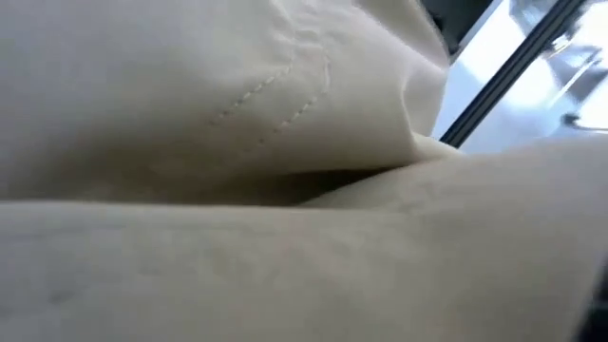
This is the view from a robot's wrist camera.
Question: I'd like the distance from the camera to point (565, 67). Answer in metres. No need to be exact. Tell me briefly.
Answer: The range from the camera to point (565, 67) is 2.6 m.

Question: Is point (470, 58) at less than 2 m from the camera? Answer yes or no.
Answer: No.

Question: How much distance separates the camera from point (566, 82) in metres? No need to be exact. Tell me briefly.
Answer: The estimated depth of point (566, 82) from the camera is 2.6 m.

